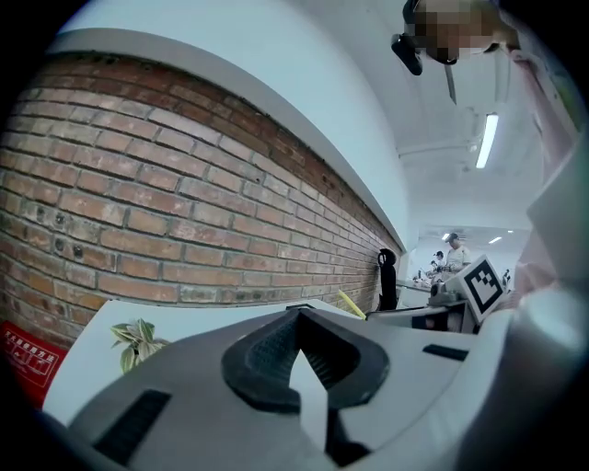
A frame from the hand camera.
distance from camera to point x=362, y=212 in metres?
1.035 m
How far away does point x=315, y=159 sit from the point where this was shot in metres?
0.641 m
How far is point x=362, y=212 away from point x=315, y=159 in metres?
0.613 m
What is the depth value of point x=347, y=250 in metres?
0.892 m
